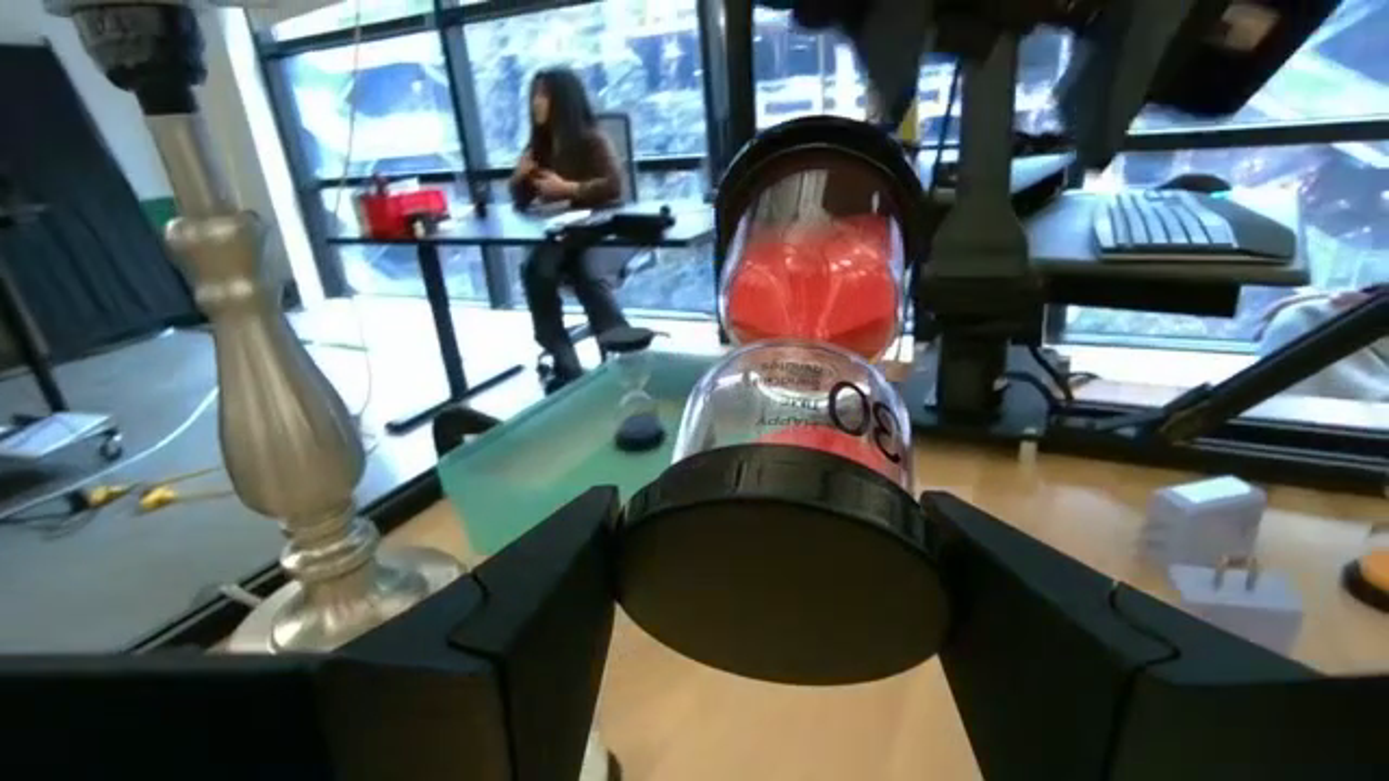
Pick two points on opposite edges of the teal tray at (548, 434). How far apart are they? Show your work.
Real size ≈ 9.1 cm
Edges: (558, 393), (609, 484)
Size in the image = √((609 - 558)² + (484 - 393)²) = 104 px
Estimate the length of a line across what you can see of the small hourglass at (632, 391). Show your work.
Real size ≈ 10.6 cm
Edges: (626, 329), (639, 450)
Size in the image = √((639 - 626)² + (450 - 329)²) = 122 px
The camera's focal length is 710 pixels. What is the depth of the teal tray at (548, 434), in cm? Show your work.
Distance from the camera = focal length × real size / size in the image = 710 × 9.1 / 104 = 62.1 cm
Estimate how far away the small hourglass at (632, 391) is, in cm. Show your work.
Distance from the camera = focal length × real size / size in the image = 710 × 10.6 / 122 = 61.7 cm
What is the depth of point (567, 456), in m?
0.604
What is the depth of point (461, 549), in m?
0.497
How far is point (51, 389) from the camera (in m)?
2.927
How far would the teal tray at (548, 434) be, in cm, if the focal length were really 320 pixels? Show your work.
Distance from the camera = focal length × real size / size in the image = 320 × 9.1 / 104 = 28.0 cm
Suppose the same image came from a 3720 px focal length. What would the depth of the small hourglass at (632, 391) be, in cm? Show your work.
Distance from the camera = focal length × real size / size in the image = 3720 × 10.6 / 122 = 323.2 cm
